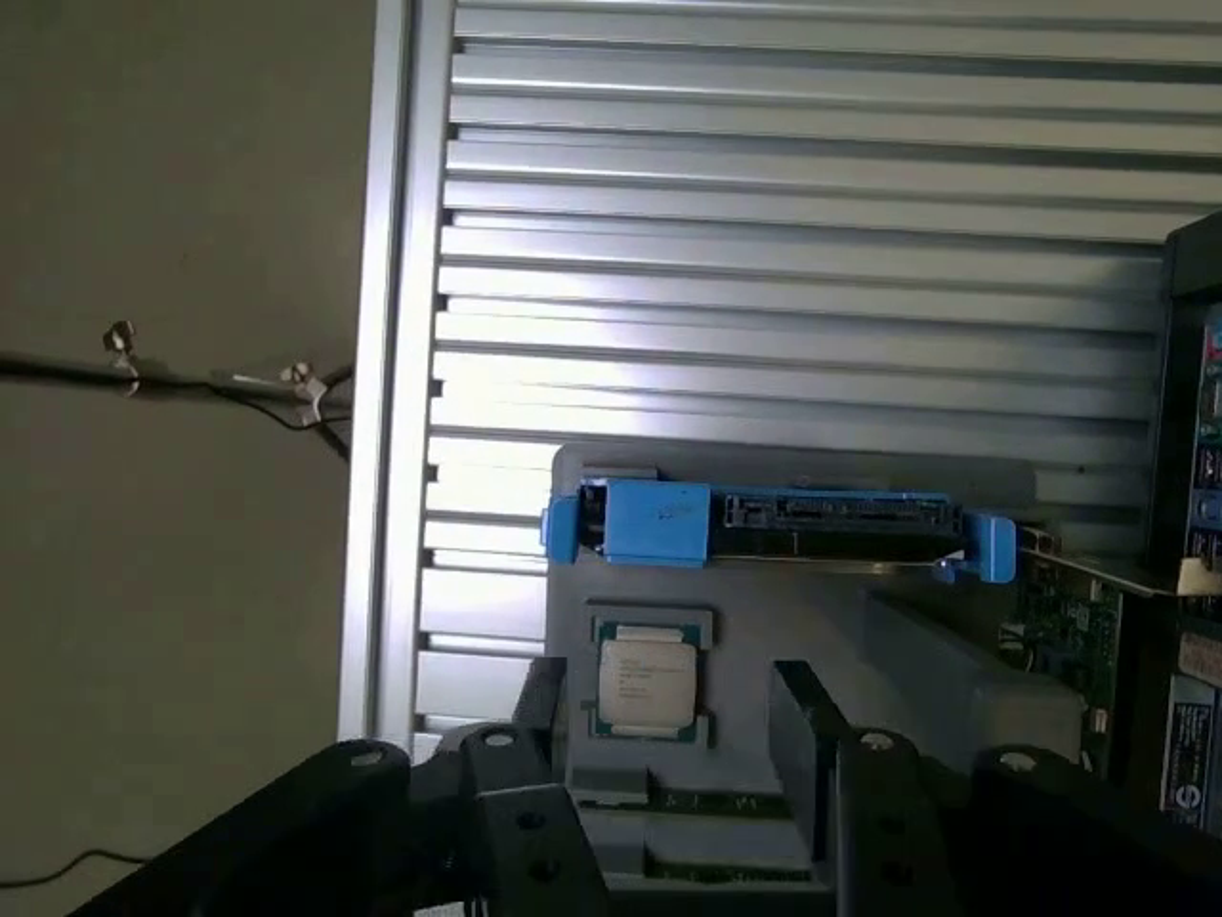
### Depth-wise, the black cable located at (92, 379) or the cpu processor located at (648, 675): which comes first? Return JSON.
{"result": "cpu processor"}

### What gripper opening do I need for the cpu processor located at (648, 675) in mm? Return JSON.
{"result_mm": 42}

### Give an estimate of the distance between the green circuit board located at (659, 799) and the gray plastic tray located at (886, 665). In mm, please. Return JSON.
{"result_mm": 115}

